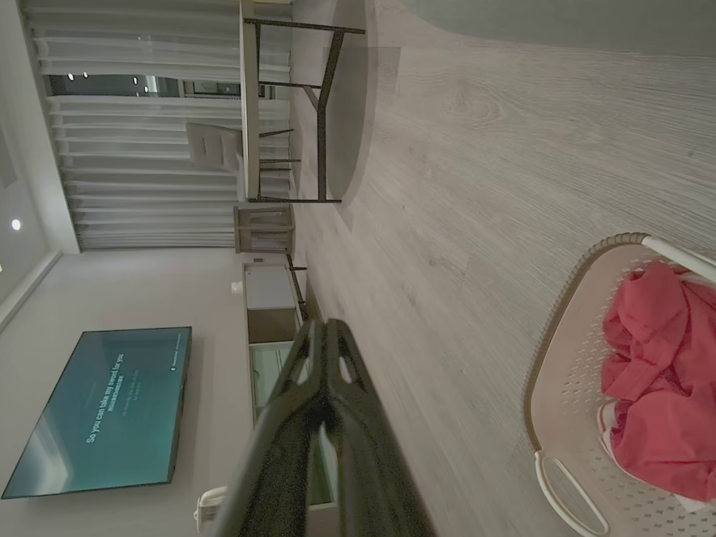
nearer item, point (106, 440) vs point (184, 79)	point (106, 440)
camera range to point (330, 7)	2.03 m
3D dist point (57, 117) to point (330, 7)	3.22 m
point (101, 262) observed depth	3.96 m
depth at point (57, 117)	3.61 m
point (184, 79)–point (106, 440) distance	3.27 m
